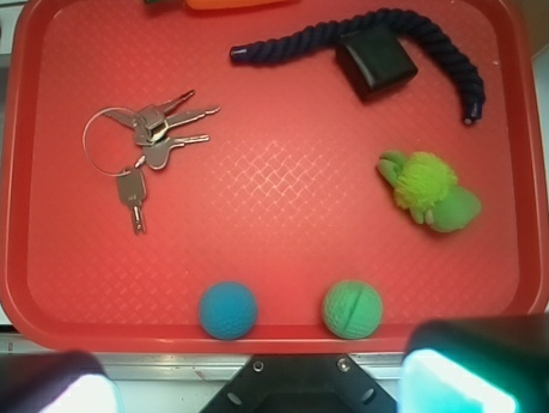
Point column 31, row 222 is how far from the camera?
Answer:
29.0 centimetres
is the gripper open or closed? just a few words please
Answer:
it's open
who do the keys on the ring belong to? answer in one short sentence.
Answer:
i can't tell who owns the keys from the photo.
how far away is point column 463, row 97 from the camera in this shot
Answer:
31.7 centimetres
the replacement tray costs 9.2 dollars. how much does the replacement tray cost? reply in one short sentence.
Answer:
the replacement tray costs 9.2 dollars.
In this picture, how far from the camera is the blue ball @ column 227, row 310?
Answer:
25.7 centimetres
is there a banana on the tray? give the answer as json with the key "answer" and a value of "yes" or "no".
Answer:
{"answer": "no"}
